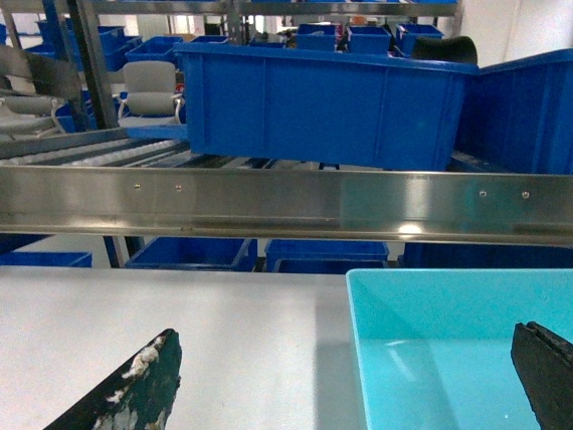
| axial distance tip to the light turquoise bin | 0.189 meters |
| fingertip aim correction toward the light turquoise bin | right: 0.129 meters / down: 0.282 meters |
